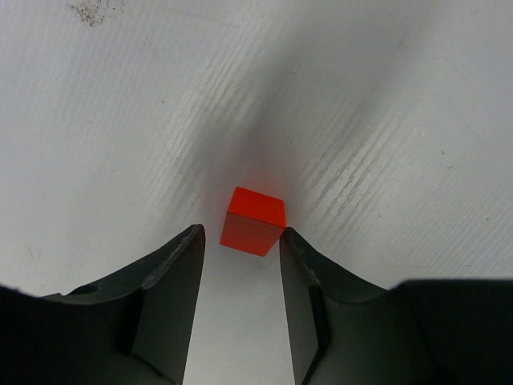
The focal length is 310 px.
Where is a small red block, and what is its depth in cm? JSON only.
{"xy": [255, 222], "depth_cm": 13.8}
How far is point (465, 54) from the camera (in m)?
0.133
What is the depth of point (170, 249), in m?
0.110
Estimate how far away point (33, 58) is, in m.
0.142
